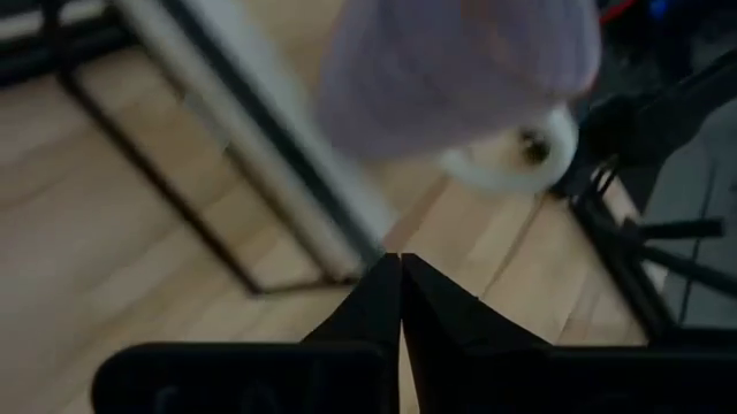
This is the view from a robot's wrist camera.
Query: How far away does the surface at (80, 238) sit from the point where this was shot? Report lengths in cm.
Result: 24.0 centimeters
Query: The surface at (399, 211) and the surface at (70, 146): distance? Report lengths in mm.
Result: 275 millimeters
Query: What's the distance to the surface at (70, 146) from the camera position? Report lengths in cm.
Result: 24.9 centimeters
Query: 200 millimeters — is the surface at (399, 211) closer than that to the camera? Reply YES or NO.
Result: NO
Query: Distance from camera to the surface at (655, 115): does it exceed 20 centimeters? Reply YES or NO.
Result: YES
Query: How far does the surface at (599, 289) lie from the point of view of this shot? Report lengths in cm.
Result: 57.3 centimeters
